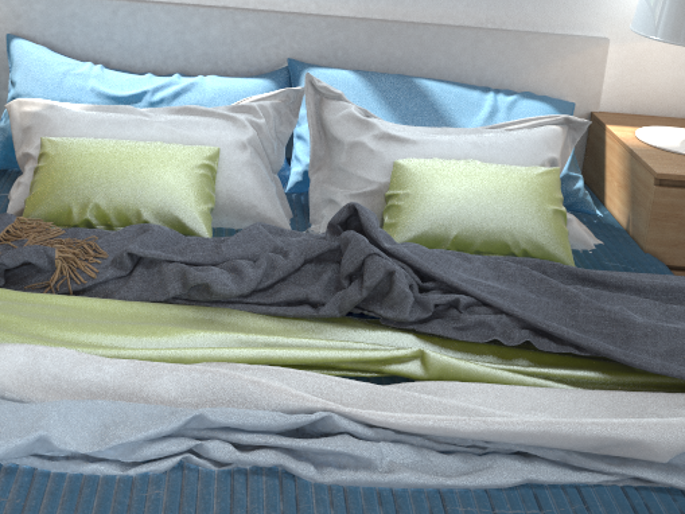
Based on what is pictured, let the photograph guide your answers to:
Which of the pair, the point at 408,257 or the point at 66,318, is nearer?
the point at 66,318

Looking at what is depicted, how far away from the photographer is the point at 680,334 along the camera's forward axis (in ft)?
7.84

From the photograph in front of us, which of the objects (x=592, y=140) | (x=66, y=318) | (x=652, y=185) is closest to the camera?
(x=66, y=318)

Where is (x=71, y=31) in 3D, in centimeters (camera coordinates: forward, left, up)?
(347, 82, 68)

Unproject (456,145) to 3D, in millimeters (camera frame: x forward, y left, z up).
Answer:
(3126, -300, 293)

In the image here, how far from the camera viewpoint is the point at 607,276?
2.62 meters

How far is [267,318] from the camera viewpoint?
7.91 ft

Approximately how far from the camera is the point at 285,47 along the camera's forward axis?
11.6 feet

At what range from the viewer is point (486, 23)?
3.61 metres

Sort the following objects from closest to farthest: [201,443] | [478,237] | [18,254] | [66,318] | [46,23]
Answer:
[201,443], [66,318], [18,254], [478,237], [46,23]

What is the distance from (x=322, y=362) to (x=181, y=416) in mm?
370

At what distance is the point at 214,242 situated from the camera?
2.53 meters

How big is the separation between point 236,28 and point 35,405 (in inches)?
71.7

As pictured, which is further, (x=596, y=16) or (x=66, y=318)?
(x=596, y=16)

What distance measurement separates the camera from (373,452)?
205 centimetres

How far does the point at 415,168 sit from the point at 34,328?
1.17m

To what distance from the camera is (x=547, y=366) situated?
2390 mm

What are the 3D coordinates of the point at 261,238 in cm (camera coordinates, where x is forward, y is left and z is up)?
(259, 18, 4)

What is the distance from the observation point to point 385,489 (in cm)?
204

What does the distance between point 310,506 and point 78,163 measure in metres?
1.24

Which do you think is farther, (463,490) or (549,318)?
(549,318)

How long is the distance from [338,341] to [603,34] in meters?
1.77

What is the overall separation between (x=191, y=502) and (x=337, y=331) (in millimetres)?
568
